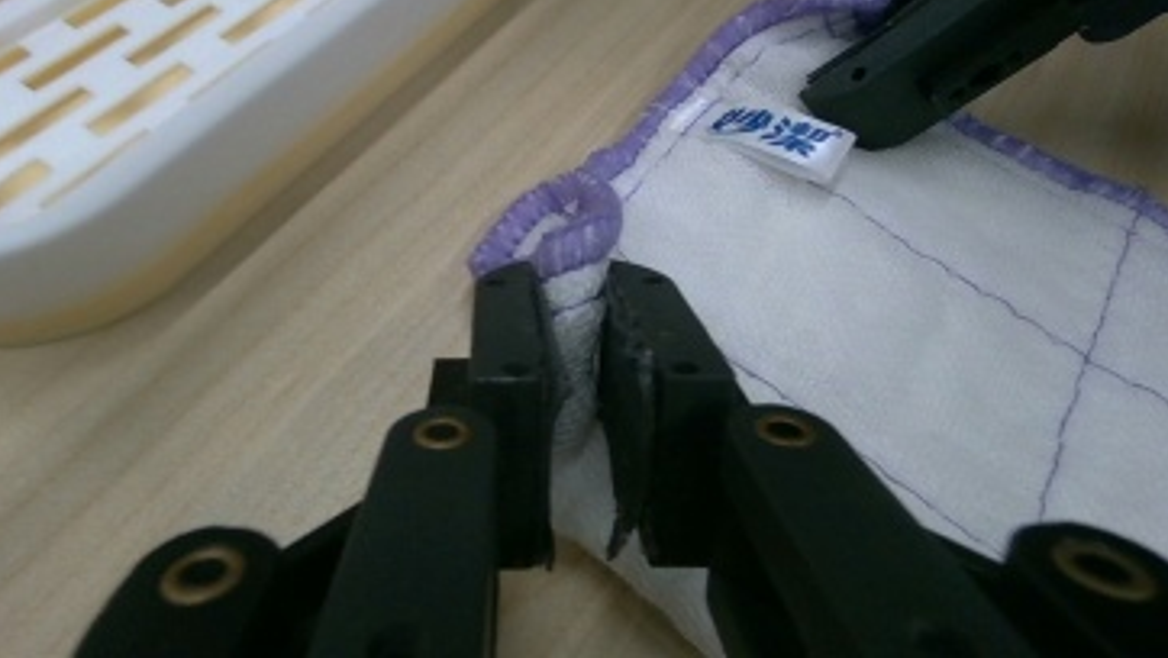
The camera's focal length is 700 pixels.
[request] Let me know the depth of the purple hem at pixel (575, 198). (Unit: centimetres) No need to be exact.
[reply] 12 centimetres
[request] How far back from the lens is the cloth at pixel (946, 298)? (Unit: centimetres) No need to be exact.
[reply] 11 centimetres
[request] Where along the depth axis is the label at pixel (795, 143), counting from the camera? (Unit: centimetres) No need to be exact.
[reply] 12 centimetres
